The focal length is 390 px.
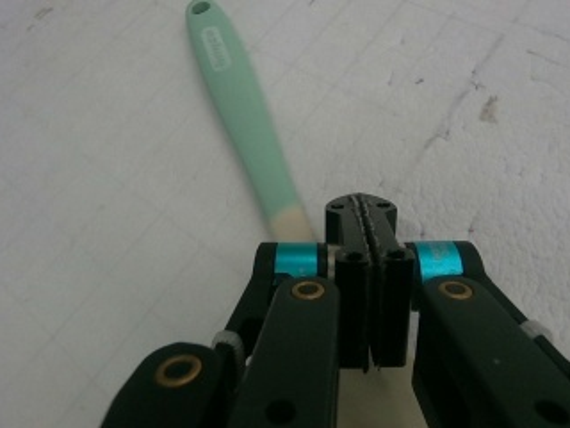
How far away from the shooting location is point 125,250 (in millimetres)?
124

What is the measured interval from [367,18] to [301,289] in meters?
0.117

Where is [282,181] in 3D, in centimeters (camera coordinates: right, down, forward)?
(0.0, -1.0, 11.9)

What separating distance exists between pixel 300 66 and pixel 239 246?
6.9 cm

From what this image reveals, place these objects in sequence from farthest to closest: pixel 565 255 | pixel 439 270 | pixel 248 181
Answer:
1. pixel 248 181
2. pixel 565 255
3. pixel 439 270

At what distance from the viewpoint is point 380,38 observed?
13.7cm

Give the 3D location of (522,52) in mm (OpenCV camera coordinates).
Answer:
(79, -54, 122)

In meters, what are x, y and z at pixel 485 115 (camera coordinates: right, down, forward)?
(0.062, -0.031, 0.115)

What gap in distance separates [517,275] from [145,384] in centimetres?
8.9

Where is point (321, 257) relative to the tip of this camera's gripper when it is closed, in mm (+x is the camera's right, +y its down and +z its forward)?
(-10, 3, -32)

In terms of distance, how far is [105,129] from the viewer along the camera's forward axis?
0.146 metres

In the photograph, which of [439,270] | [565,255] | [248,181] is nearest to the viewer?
[439,270]

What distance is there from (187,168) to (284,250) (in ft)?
0.205

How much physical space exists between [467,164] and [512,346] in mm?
71

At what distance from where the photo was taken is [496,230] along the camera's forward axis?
10.1cm

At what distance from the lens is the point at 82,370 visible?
111 millimetres

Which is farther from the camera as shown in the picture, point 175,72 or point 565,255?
point 175,72

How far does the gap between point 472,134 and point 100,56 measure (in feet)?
0.481

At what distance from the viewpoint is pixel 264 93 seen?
5.40 inches

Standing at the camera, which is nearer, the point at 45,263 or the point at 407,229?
the point at 407,229

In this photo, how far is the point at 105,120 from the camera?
0.148 metres

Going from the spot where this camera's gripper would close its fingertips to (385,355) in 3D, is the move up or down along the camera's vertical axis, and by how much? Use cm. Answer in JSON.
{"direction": "down", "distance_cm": 2.2}

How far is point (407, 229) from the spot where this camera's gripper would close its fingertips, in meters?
0.017

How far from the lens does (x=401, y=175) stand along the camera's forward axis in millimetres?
113

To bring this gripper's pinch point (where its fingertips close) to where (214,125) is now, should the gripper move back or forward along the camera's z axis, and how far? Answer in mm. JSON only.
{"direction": "forward", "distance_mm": 25}

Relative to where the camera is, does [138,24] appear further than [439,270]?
Yes

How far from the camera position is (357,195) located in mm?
111
